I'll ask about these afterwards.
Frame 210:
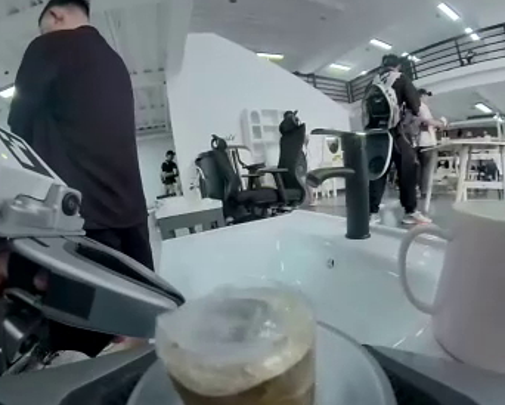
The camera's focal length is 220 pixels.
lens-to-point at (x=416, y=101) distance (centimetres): 166.0
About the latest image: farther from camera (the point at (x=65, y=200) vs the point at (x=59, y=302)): point at (x=65, y=200)
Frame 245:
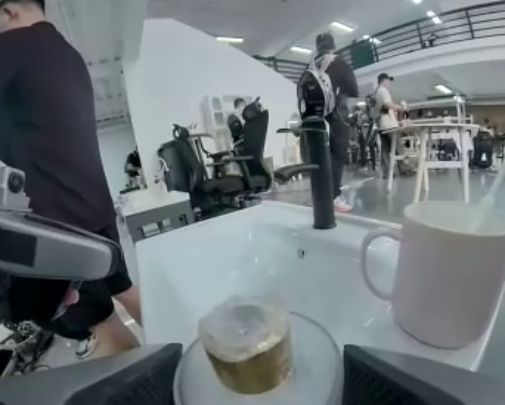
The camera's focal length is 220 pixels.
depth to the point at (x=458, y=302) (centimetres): 10.3
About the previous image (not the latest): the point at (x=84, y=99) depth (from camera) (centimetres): 55.5
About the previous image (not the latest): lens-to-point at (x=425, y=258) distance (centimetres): 24.6
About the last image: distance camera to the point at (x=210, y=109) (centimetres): 387.4
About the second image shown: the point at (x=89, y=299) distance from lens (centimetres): 59.5
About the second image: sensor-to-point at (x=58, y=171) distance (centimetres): 51.9
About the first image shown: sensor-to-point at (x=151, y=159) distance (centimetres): 508.0
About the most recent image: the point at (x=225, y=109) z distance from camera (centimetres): 404.7
